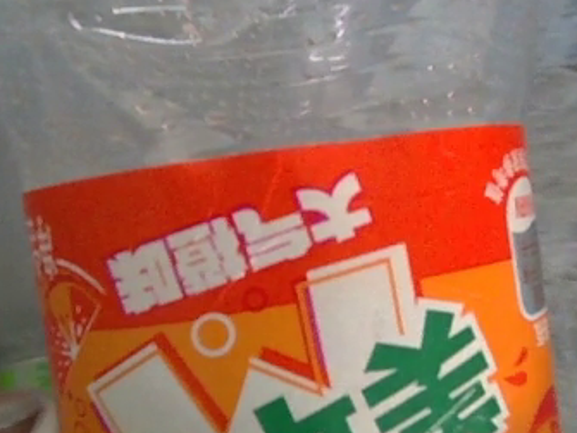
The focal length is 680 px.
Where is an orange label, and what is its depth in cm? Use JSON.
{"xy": [300, 352], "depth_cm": 5.1}
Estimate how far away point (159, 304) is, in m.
0.05
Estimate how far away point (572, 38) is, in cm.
69.6
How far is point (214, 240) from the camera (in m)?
0.05
